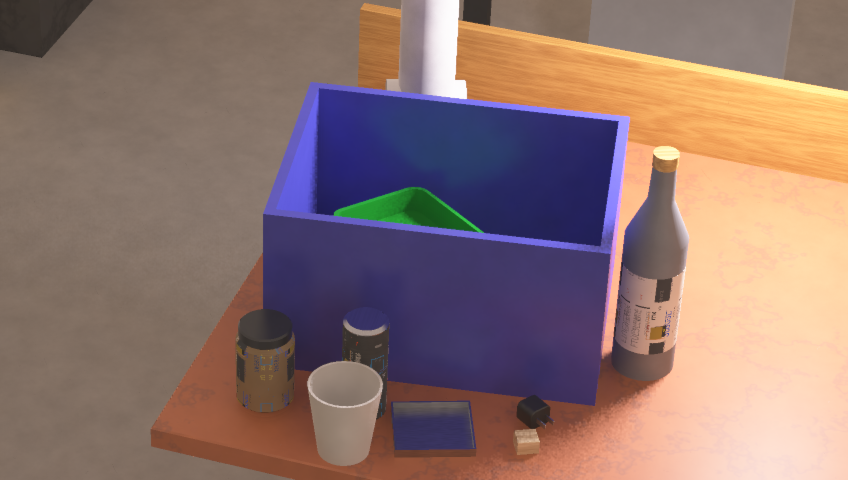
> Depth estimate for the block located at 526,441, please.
The camera is 2.70 m from the block located at 526,441.
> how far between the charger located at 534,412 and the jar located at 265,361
Just about 0.32 m.
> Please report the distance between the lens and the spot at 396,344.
It's 2.78 m away.
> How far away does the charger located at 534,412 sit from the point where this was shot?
Somewhere near 2.73 m.
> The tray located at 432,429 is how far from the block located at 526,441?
Somewhere around 0.11 m.
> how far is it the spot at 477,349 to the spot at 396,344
It comes to 0.10 m.
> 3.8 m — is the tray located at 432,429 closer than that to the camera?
Yes.
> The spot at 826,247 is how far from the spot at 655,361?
roughly 0.39 m
